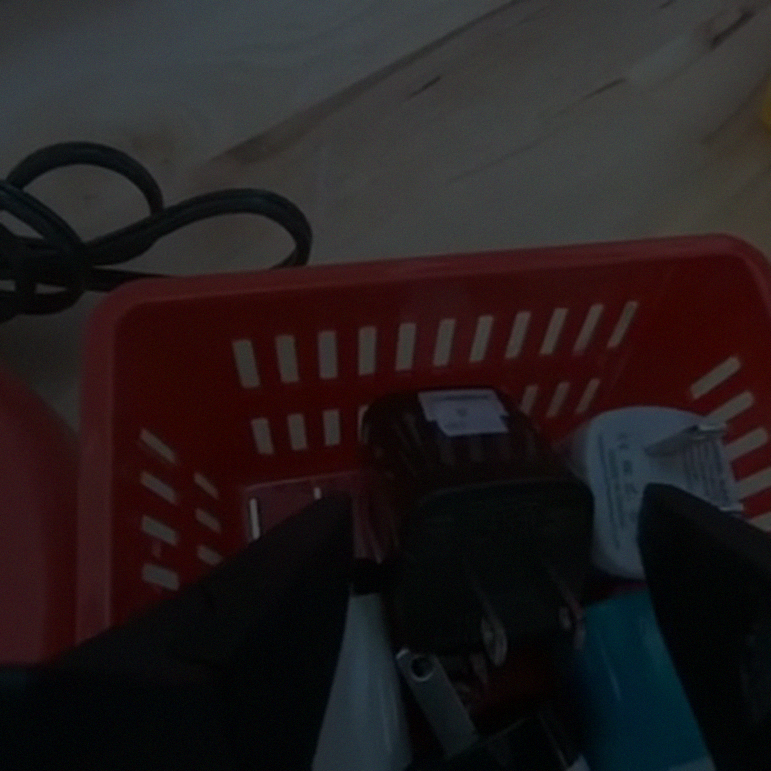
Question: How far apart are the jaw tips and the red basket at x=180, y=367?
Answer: 5.7 cm

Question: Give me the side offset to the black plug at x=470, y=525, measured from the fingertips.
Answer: left: 0.6 cm

